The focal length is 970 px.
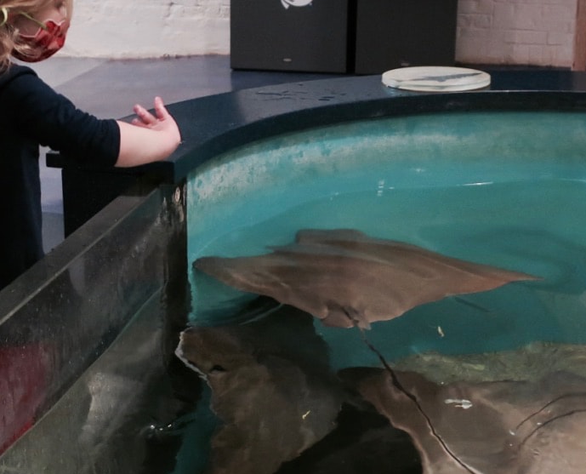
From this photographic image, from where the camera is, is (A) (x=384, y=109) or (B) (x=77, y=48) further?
(B) (x=77, y=48)

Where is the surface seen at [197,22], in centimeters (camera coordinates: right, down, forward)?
(-63, -142, 644)

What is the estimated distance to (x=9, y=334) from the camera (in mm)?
1379

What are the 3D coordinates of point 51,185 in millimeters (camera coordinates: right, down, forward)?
(-823, -174, 3340)

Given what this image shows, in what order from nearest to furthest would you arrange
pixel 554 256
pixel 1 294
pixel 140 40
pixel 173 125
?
pixel 1 294 < pixel 173 125 < pixel 554 256 < pixel 140 40

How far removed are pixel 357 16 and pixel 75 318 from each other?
171 inches

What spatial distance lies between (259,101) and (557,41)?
365 cm

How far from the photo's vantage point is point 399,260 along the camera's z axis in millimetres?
2529

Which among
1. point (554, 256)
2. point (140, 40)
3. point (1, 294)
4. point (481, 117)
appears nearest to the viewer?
point (1, 294)

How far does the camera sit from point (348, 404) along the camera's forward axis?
74.9 inches

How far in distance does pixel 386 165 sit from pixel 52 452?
1906mm

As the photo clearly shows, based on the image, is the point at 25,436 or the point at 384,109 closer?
the point at 25,436

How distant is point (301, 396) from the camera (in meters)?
1.94

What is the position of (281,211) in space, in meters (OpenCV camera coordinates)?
(-0.04, -0.08, 2.96)

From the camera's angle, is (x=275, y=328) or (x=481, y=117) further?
(x=481, y=117)

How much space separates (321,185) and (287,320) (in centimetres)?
95

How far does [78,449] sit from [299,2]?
4479 millimetres

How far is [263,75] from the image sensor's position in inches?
230

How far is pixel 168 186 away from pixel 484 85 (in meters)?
1.45

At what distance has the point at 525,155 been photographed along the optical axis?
10.7 ft

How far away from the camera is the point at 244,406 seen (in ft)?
6.23

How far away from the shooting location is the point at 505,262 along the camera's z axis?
2.64 m

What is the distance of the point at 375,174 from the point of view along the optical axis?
10.5ft
